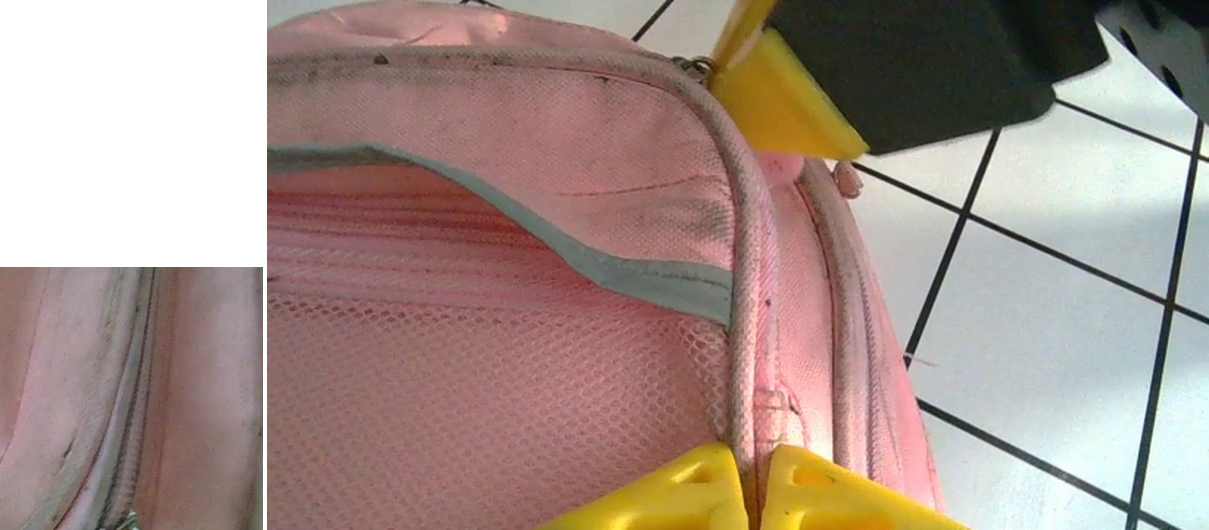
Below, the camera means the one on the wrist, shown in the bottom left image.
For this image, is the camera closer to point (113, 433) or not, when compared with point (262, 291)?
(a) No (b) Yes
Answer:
(b)
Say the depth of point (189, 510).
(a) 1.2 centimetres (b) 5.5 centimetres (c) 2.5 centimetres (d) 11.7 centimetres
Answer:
(d)
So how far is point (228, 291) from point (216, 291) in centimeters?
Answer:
0.3 centimetres
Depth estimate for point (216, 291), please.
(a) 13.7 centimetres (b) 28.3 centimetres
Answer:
(a)
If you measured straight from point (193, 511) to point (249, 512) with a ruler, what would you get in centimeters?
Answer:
1.4 centimetres
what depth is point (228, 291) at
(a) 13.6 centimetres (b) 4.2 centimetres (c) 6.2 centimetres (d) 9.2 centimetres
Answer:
(a)
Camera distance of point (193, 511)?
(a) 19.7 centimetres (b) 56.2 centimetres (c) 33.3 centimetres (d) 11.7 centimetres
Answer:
(d)
